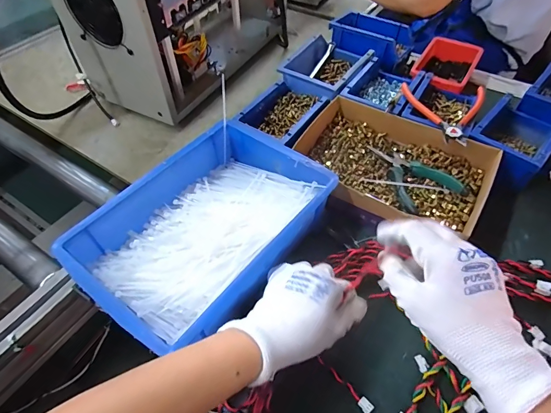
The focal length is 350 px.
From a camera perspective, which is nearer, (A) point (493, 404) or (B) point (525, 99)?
(A) point (493, 404)

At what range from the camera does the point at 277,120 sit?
0.595m

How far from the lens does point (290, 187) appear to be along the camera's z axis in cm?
48.8

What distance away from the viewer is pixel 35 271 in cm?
49.3

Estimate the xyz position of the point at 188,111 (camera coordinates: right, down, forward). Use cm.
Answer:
(-16.8, -18.4, 67.4)

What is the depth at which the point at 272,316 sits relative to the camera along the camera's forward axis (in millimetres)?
309

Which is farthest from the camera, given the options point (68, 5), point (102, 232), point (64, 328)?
point (68, 5)

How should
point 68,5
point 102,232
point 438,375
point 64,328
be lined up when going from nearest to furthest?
point 438,375, point 102,232, point 64,328, point 68,5

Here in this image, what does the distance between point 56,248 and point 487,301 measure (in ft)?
1.366

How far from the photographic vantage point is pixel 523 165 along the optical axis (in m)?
0.493

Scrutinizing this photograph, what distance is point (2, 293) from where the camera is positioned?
762 mm

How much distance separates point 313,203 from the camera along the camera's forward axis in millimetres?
428

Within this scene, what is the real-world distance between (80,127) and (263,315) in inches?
22.59

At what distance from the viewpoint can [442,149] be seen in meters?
0.546

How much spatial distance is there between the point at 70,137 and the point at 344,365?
2.011ft

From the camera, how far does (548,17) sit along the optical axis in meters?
0.829

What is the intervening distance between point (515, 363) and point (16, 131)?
868mm

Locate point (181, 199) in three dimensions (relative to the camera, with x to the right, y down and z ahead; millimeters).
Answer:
(-133, -10, 494)

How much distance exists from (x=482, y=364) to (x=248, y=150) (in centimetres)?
38.8

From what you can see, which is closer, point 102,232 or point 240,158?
point 102,232

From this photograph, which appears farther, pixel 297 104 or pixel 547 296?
pixel 297 104

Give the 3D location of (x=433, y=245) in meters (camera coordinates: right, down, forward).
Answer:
(0.123, 0.030, 0.272)

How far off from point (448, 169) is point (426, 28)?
2.549ft
